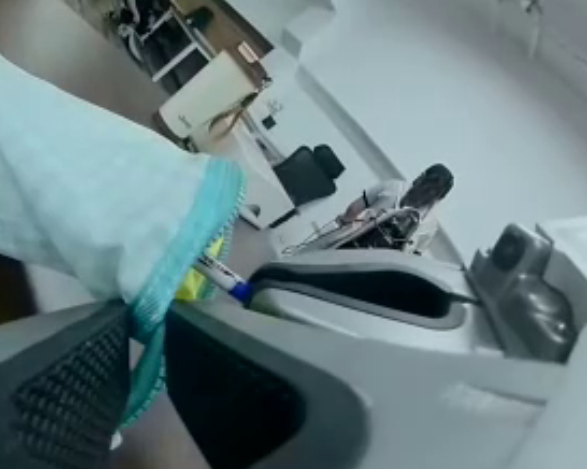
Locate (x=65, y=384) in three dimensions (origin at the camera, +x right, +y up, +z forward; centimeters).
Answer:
(-5.3, -4.2, 6.8)

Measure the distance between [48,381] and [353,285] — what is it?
134mm

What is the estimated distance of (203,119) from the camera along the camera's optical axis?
0.484 m

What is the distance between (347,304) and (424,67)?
341.0 centimetres

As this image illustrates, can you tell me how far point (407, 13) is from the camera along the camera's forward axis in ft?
9.973

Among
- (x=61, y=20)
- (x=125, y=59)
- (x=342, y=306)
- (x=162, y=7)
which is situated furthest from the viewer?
(x=162, y=7)

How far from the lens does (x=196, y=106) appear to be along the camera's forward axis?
0.465 m

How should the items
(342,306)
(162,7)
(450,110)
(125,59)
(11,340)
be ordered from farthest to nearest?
(162,7) > (450,110) > (125,59) > (342,306) > (11,340)

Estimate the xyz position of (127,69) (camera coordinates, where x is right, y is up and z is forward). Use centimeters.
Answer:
(-28.0, 29.2, 47.1)

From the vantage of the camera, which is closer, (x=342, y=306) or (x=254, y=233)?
(x=342, y=306)

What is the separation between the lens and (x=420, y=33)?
2978mm

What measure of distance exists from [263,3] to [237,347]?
15.276ft

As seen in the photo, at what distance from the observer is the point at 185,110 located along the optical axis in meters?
0.464

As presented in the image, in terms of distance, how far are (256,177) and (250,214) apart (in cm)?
9.5

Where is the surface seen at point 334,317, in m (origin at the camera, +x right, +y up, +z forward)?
(0.016, -0.031, 0.131)

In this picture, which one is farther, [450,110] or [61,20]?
[450,110]

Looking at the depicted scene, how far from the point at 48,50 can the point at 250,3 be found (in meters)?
4.463

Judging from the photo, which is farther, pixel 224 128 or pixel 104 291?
pixel 224 128

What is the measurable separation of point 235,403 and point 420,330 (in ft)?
0.260

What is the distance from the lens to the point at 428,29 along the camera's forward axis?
295.4 cm

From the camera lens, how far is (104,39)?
1.444 ft

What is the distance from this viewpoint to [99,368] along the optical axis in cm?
8.6

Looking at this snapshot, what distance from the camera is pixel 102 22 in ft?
8.792
